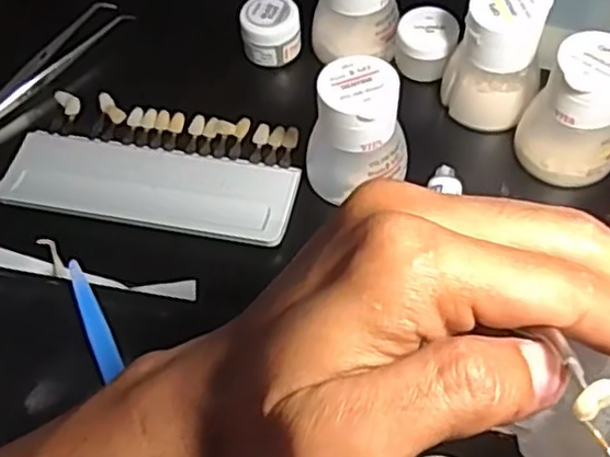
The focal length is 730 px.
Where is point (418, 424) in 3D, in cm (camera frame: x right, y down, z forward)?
(2.4, 4.1, 15.3)

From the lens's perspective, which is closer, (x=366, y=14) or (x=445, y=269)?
(x=445, y=269)

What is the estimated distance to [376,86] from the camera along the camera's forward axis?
32.8cm

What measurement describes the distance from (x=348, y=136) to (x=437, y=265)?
17.5cm

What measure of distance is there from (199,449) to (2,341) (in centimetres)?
15.6

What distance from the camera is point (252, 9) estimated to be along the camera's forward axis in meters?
0.409

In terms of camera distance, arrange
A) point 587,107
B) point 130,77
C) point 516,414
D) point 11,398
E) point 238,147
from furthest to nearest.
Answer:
point 130,77
point 238,147
point 587,107
point 11,398
point 516,414

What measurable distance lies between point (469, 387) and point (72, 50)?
35.4cm

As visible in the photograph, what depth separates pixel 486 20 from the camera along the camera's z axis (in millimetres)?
351

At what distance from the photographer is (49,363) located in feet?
1.004

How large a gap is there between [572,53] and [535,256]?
0.195m

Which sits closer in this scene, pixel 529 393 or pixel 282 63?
pixel 529 393

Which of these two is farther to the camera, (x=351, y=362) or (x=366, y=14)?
(x=366, y=14)

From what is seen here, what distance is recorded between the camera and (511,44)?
353mm

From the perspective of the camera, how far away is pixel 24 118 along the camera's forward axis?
41.9cm

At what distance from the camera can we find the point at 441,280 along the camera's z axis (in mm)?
164

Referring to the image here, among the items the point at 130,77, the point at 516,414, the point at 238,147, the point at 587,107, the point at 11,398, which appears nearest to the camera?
the point at 516,414

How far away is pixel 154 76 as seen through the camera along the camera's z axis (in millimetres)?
436

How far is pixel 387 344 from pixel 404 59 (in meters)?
0.277

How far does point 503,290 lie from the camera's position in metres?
0.165

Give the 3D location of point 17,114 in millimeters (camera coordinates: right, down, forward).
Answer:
(-163, -64, 415)

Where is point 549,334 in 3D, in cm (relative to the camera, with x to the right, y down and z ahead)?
(5.7, 2.5, 16.9)
